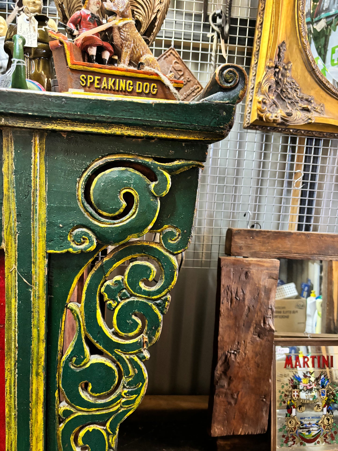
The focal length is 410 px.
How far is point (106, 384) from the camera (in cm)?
65.9
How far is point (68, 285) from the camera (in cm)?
65.5
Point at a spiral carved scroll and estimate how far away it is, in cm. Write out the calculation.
Position in the image: (125, 196)
Edge pixels: (54, 250), (194, 161)
Apparent size = sqrt((194 - 54)^2 + (250 - 161)^2) = 166 px
Actual size: about 25.6 cm
Depth = focal length * actual size / apparent size = 410 * 25.6 / 166 = 63.2 cm
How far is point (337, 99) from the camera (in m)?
1.195
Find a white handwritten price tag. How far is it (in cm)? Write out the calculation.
Position in the image: (28, 30)
Edge pixels: (23, 14), (33, 46)
Apparent size = sqrt((33 - 23)^2 + (46 - 14)^2) = 34 px
Actual size: about 6.0 cm
Depth = focal length * actual size / apparent size = 410 * 6.0 / 34 = 72.4 cm
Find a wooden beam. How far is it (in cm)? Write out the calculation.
Position in the image: (243, 345)
Edge pixels: (237, 434), (248, 258)
Apparent size = sqrt((248 - 237)^2 + (434 - 258)^2) = 176 px
Actual size: about 46.2 cm
Depth = focal length * actual size / apparent size = 410 * 46.2 / 176 = 107.6 cm
